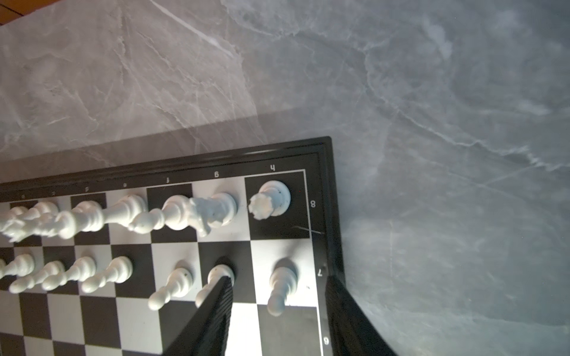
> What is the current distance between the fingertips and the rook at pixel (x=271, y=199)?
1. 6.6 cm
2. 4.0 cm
2
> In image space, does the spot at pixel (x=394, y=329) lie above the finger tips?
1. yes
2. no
2
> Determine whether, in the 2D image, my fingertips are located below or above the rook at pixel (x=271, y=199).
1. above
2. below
2
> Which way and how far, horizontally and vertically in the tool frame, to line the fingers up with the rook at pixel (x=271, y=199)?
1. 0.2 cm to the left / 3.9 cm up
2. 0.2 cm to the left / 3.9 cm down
1
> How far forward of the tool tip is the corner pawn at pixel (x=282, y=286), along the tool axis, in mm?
6 mm
